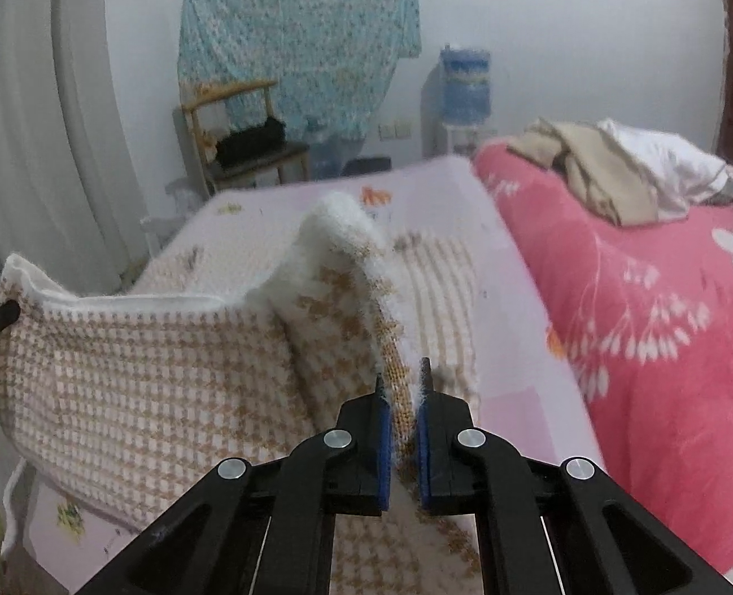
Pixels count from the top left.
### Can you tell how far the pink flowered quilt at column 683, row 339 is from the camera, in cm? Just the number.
22.1

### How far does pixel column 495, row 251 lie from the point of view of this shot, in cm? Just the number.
40.0

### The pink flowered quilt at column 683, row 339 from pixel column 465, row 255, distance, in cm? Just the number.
25.4

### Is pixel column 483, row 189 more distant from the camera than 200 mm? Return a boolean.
True

